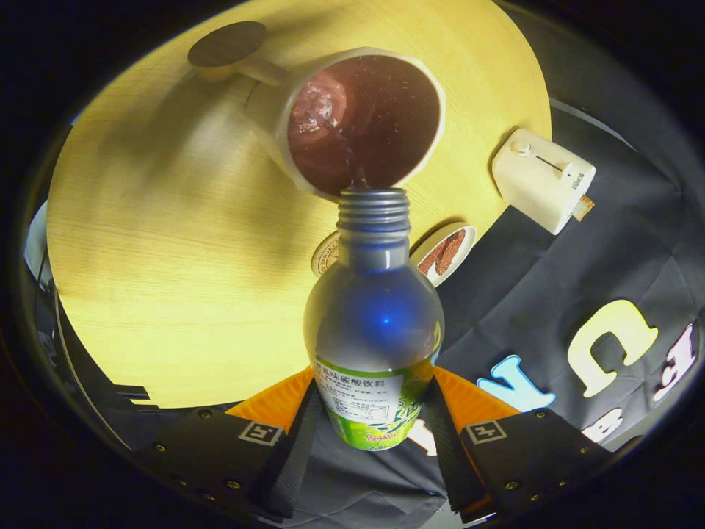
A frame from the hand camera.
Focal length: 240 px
bottle pixel:
(374, 323)
pixel of the round coaster:
(325, 256)
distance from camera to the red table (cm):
Red table not found.
camera depth of the small white box (cm):
29
